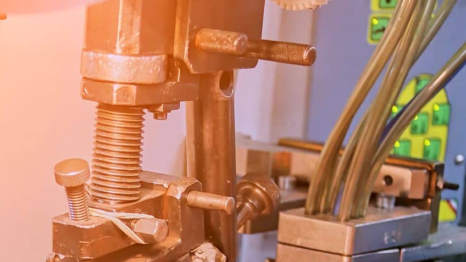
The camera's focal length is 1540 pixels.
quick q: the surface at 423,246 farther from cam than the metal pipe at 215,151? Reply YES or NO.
YES
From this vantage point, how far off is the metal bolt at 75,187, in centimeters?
approx. 91.2 cm
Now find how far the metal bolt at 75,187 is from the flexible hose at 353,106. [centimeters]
approx. 30.7 cm
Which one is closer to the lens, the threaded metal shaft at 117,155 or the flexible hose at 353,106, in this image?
the threaded metal shaft
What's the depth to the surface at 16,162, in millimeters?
approx. 1121 mm
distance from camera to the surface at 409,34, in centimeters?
approx. 108.4 cm
